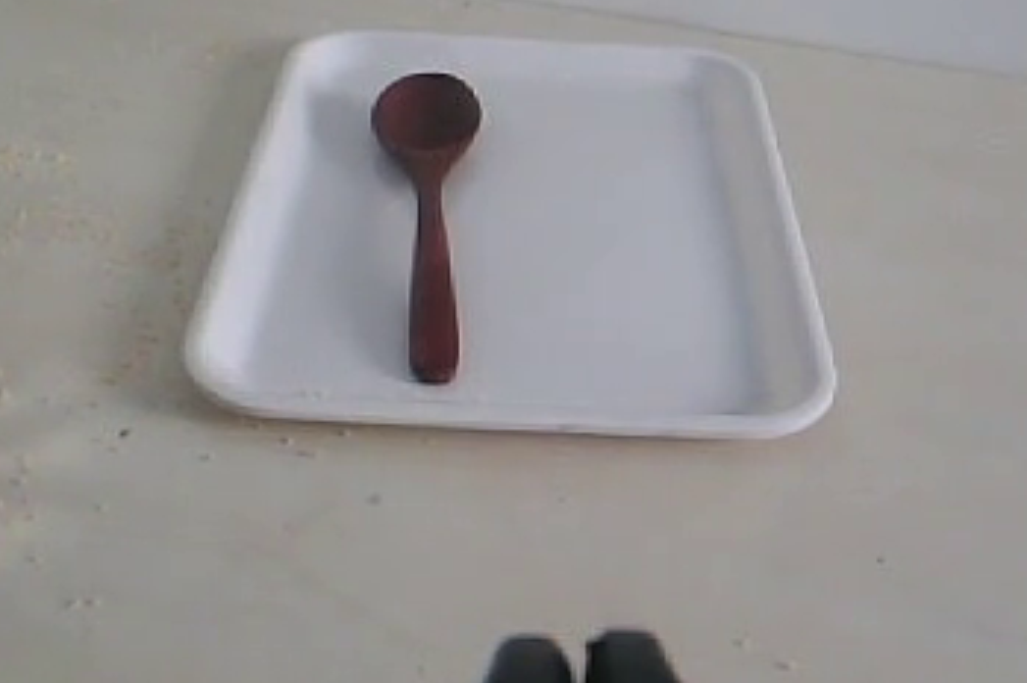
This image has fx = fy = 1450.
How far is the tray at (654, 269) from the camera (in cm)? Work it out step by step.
True span ≈ 19.4 cm
Edge pixels: (228, 219), (804, 250)
Span in the image = √((804 - 228)² + (250 - 219)²) = 577 px
Distance = focal length · true span / span in the image = 1450 · 19.4 / 577 = 48.8 cm
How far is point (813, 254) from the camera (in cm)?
51.3
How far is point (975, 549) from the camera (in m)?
0.396
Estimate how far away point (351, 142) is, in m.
0.553
